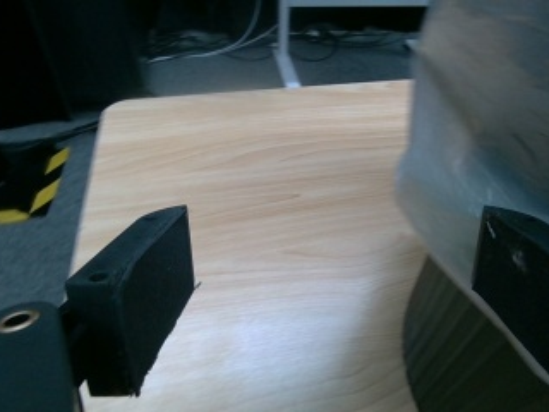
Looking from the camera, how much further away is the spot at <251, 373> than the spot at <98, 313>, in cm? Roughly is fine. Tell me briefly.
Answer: Something like 16 centimetres.
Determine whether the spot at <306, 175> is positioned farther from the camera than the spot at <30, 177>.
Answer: no
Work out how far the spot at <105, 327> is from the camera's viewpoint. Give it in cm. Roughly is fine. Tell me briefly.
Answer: Roughly 6 centimetres from the viewpoint.
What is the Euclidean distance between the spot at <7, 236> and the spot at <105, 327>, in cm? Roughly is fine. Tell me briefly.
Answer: Close to 125 centimetres.
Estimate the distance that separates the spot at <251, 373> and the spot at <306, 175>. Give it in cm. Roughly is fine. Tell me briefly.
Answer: About 18 centimetres.
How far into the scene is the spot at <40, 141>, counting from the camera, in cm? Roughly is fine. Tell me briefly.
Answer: 134 centimetres, roughly.
